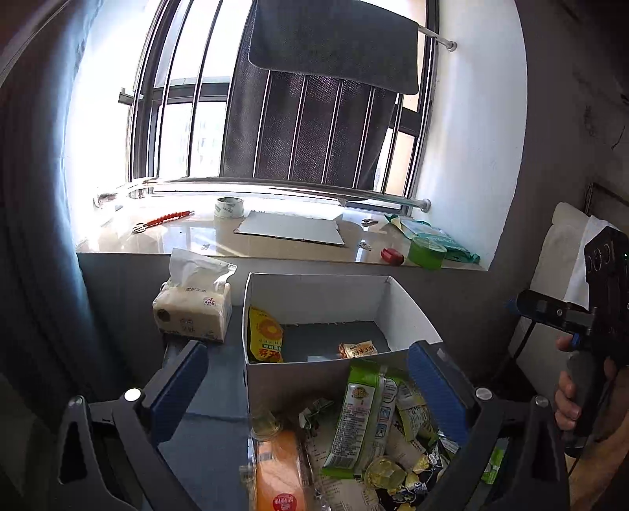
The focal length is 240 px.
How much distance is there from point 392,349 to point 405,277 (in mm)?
194

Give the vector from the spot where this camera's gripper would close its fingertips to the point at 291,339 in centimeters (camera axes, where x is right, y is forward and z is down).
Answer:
(-3.3, 31.2, 9.2)

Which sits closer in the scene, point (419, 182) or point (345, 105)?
point (345, 105)

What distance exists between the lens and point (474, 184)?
0.670 meters

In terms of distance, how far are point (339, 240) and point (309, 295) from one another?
21.5 centimetres

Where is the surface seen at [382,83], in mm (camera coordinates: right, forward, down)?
(259, 640, -675)

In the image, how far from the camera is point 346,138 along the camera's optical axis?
77.6 centimetres

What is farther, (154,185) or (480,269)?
(154,185)

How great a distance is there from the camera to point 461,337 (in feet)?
2.496

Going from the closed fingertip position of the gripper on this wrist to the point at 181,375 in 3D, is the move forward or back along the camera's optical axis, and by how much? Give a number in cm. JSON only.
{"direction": "back", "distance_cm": 5.2}

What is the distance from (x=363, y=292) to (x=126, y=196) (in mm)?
924

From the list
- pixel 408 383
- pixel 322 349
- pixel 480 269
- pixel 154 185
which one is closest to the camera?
pixel 408 383

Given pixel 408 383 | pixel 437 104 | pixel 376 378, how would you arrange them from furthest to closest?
1. pixel 437 104
2. pixel 408 383
3. pixel 376 378

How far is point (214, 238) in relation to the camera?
20.67 inches

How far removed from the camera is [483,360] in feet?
3.052

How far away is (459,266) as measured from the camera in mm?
611

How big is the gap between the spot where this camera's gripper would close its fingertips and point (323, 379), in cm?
17.5

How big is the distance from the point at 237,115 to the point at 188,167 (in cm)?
24.9

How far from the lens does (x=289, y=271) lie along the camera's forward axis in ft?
1.595

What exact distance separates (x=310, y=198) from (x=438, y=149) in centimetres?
60.7

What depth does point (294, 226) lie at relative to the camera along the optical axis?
2.164 ft

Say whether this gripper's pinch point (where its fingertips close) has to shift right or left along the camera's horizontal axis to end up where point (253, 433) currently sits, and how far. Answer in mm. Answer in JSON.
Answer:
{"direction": "left", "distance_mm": 72}

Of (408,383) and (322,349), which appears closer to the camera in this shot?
(408,383)

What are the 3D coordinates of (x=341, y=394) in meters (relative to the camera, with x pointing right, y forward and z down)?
(0.044, 0.300, 0.168)

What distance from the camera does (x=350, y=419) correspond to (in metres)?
0.227

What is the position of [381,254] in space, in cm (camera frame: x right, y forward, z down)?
(17.0, 56.0, -4.2)

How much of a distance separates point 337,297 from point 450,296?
1.327 ft
